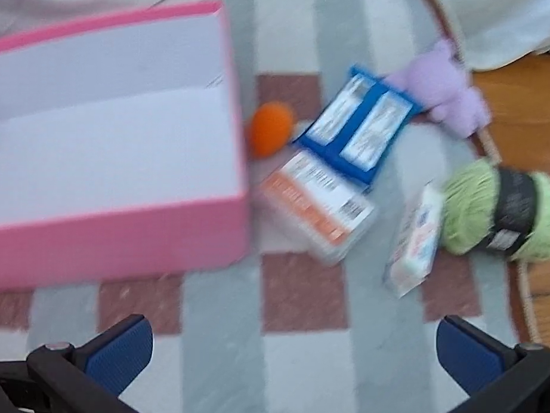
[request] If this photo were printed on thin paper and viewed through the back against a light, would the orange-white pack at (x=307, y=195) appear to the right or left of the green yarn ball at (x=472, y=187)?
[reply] right
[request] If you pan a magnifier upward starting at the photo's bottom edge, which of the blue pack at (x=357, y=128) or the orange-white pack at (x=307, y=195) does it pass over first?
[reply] the orange-white pack
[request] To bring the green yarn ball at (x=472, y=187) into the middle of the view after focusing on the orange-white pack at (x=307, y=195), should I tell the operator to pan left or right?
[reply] right
